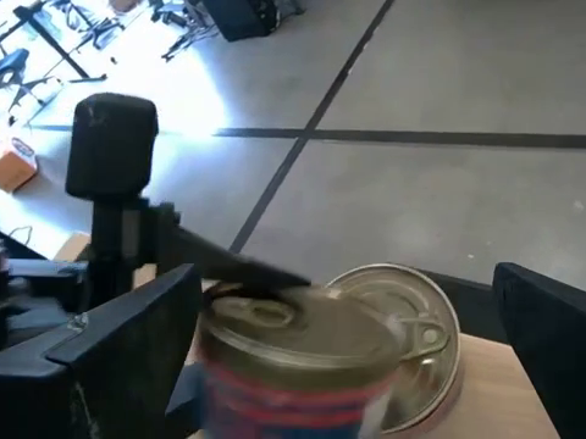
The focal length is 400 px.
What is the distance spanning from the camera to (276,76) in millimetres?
2631

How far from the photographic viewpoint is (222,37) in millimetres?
3481

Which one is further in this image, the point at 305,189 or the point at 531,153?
the point at 305,189

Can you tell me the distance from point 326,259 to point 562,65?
1.293m

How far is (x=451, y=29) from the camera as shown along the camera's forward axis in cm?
208.1

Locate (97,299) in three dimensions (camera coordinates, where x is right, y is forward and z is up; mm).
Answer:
(-78, 163, -32)

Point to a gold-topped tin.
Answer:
(401, 329)

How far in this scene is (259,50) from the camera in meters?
2.999

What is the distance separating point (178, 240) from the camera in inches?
6.39

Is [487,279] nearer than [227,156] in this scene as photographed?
Yes

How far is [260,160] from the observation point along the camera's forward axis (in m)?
2.157

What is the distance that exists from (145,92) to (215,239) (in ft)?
7.112

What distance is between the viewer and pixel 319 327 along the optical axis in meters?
0.162

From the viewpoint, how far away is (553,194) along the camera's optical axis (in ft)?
4.224

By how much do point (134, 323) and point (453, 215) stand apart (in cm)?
148.6

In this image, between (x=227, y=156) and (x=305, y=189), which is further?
(x=227, y=156)

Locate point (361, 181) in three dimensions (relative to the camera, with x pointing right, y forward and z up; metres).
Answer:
(0.306, 1.733, 0.170)

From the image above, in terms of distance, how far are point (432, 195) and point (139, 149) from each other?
1.497 m
